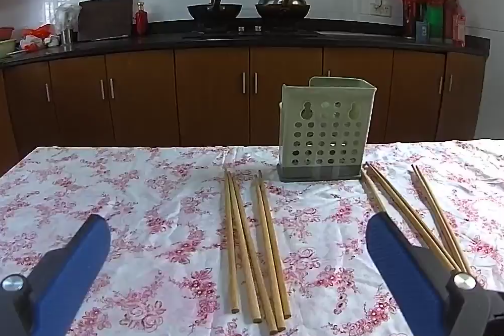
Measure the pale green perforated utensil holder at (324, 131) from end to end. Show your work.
True size ≈ 15.8 cm
Edges: (324, 181), (329, 76)
Size in the image = sqrt((329 - 324)^2 + (181 - 76)^2) = 105 px
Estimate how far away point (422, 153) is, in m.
0.529
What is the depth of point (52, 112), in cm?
159.5
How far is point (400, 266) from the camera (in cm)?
8.2
